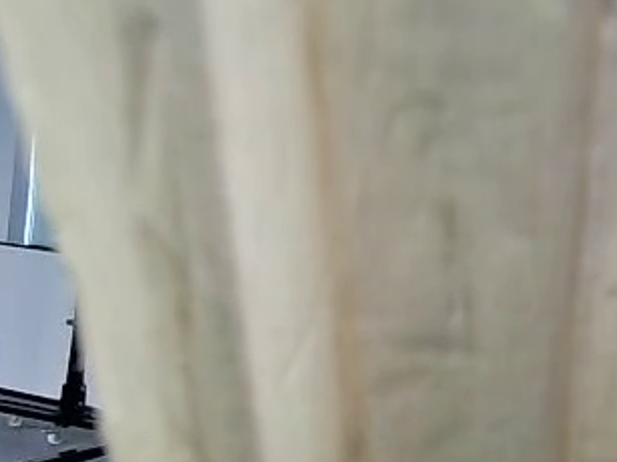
From the camera, how far is the held leg located at column 408, row 268 (mm)? Return JSON.
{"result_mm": 43}

How far does the spot at pixel column 344, row 246 lie from the point of view of this shot (mm)? Return JSON.
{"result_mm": 44}

What's the distance from my viewpoint to the spot at pixel column 336, row 372 (mm)? Return JSON.
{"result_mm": 46}

